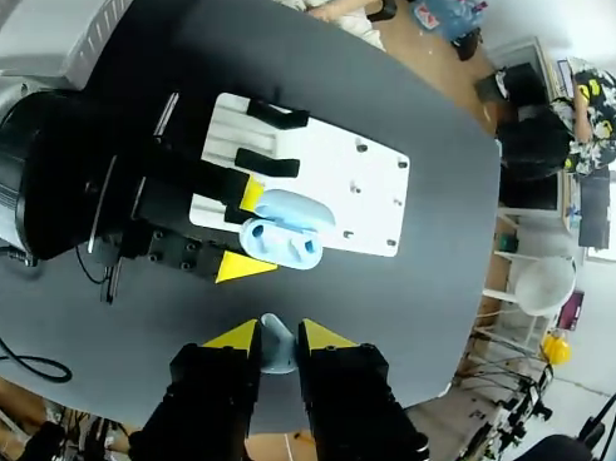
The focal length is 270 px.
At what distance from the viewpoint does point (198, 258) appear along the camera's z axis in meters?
0.143

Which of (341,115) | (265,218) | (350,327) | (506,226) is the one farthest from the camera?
(506,226)

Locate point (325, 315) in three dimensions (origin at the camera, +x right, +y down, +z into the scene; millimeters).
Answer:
(26, 119, 360)

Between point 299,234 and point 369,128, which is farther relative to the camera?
point 369,128

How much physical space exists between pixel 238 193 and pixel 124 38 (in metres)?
0.305

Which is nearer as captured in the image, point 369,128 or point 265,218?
point 265,218

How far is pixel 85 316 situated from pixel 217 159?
254 mm

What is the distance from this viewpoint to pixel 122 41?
0.210 meters

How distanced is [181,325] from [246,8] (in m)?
0.439

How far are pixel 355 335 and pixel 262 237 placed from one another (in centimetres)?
30.3

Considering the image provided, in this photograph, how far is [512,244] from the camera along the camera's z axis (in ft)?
6.807

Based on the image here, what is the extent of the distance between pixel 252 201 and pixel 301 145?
19.0cm

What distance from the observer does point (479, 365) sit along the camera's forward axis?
6.349 feet

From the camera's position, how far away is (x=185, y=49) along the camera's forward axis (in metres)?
0.249

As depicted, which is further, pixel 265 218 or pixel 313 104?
pixel 313 104

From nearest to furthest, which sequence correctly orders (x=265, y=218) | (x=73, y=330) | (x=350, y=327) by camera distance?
(x=265, y=218) → (x=73, y=330) → (x=350, y=327)

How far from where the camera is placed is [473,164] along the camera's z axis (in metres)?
0.494

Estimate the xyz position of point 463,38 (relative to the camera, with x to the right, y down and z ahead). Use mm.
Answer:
(1305, -1547, 1449)

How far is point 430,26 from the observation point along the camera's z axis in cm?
134.3

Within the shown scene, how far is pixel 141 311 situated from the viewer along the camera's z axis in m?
0.257

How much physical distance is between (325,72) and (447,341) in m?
0.588

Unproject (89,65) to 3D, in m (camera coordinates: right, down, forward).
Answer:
(-0.255, -0.199, 0.187)

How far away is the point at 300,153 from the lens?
31.7 cm
